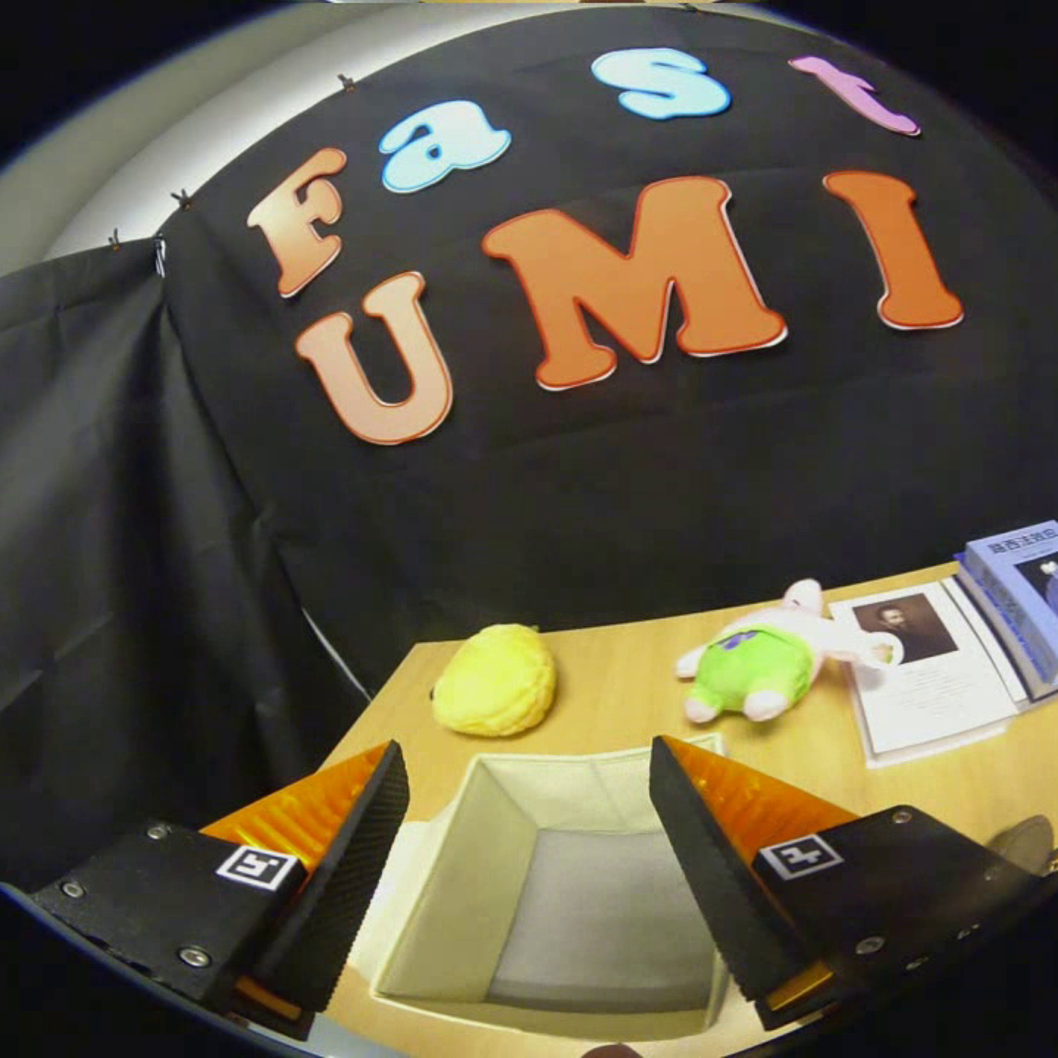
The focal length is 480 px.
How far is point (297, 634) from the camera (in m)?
1.011
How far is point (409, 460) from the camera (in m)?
0.812
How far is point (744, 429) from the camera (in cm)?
61.6
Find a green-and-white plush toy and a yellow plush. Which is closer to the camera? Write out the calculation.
Green-and-white plush toy: at (770, 661), depth ≈ 38.9 cm
Yellow plush: at (494, 678), depth ≈ 55.1 cm
Compare the depths: 38.9 < 55.1
Closer: green-and-white plush toy
